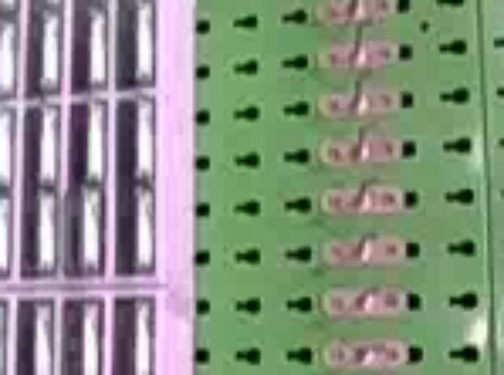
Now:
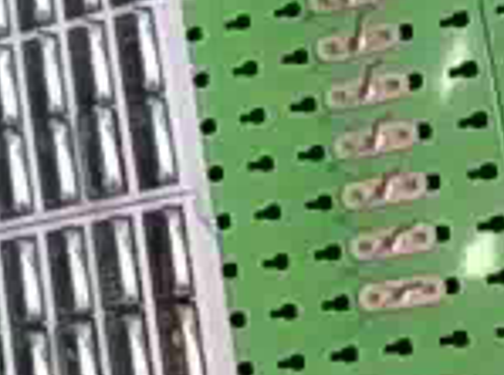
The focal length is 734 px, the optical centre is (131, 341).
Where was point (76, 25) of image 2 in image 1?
[79, 101]
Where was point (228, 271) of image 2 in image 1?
[199, 357]
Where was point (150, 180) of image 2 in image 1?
[127, 267]
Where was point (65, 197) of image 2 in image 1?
[43, 268]
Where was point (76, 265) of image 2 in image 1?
[42, 337]
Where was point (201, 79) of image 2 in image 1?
[202, 163]
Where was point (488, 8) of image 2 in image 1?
[492, 139]
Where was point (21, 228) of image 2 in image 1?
out of view
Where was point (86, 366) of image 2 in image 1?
out of view
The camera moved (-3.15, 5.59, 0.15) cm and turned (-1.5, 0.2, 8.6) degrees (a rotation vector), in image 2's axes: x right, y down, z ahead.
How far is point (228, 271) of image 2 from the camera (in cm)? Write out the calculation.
Same point in image 1: (199, 357)
Lens distortion: small
With the camera's turn undone = (199, 357) rotated by (1.5, -0.2, -8.6) degrees = (197, 328)
Parallax in y = 328 − 271 = 57 px
Pixels from centre = 328 − 341 = -13 px
Depth = (focal length × move down − pixels from centre × move ahead) ÷ parallax = (734 × 5.59 − (-13) × 0.15) ÷ 57 = (4103.06 − (-1.95)) ÷ 57 = 4105.01 ÷ 57 = 72.0 cm
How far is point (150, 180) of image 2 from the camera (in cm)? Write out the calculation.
Same point in image 1: (127, 267)
Lens distortion: small
With the camera's turn undone = (127, 267) rotated by (1.5, -0.2, -8.6) degrees = (112, 249)
Parallax in y = 249 − 180 = 69 px
Pixels from centre = 249 − 341 = -92 px
Depth = (focal length × move down − pixels from centre × move ahead) ÷ parallax = (734 × 5.59 − (-92) × 0.15) ÷ 69 = (4103.06 − (-13.8)) ÷ 69 = 4116.86 ÷ 69 = 59.7 cm
